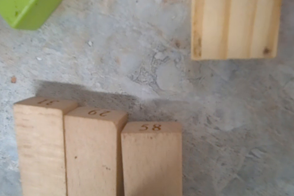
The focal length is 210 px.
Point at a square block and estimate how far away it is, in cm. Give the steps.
Location: (238, 5)
Edges: (191, 7), (280, 7)
Span in the image = 280 − 191 = 89 px
Actual span ≈ 2.9 cm
Depth = focal length × actual span / span in the image = 210 × 2.9 / 89 = 6.8 cm
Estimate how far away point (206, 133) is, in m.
0.098
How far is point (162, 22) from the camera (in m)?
0.090
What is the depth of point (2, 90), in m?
0.111
